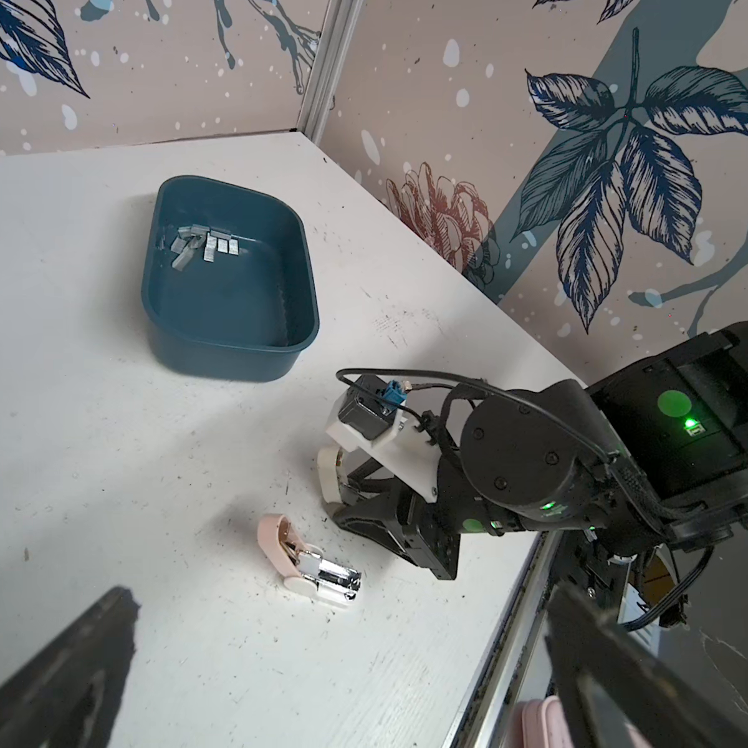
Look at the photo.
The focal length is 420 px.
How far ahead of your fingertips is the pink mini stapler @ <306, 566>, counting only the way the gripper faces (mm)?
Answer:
Around 163 mm.
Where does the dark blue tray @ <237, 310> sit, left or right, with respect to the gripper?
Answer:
Left.
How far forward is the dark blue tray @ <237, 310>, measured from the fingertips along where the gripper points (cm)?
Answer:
Around 39.3 cm.
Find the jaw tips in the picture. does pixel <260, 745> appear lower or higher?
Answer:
Lower.
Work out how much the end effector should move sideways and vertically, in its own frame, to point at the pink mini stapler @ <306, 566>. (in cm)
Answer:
Left: 2.2 cm, then down: 18.6 cm.
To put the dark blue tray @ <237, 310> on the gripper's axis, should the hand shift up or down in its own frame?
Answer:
Down.
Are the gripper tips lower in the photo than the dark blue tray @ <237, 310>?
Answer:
Yes.
